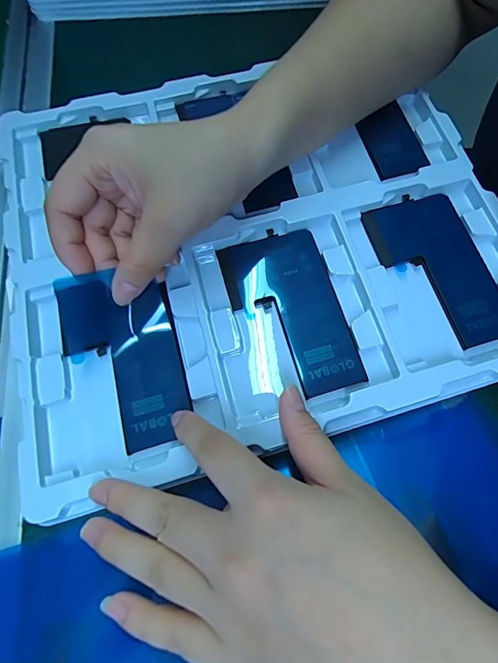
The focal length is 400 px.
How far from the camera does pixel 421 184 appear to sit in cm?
26.3

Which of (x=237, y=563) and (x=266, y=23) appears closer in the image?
(x=237, y=563)

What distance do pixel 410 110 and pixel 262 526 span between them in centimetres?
31.6

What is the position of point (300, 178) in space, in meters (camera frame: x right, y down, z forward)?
(0.037, -0.111, 0.280)

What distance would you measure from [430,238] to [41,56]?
0.407 m

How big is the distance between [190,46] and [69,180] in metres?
0.262

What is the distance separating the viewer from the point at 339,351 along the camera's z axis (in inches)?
9.32

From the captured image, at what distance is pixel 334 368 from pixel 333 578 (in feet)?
0.372

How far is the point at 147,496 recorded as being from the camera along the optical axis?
0.195 metres

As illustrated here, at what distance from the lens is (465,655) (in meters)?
0.131

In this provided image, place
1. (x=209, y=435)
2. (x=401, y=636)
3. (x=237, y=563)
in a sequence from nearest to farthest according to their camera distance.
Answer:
(x=401, y=636) < (x=237, y=563) < (x=209, y=435)

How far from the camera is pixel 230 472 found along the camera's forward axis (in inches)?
6.94

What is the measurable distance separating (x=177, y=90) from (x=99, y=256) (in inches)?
6.29

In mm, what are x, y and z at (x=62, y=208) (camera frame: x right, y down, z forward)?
(-94, -63, 210)

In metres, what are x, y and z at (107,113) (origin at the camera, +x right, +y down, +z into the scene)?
(-0.106, -0.165, 0.304)

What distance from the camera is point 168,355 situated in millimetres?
242

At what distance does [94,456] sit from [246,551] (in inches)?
4.51

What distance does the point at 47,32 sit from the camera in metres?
0.377

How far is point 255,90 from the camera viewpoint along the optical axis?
23.1 cm

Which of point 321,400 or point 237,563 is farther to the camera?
point 321,400

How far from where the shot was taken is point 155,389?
237 mm

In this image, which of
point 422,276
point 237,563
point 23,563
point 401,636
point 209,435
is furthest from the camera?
point 422,276

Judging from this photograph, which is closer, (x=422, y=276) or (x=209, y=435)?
(x=209, y=435)
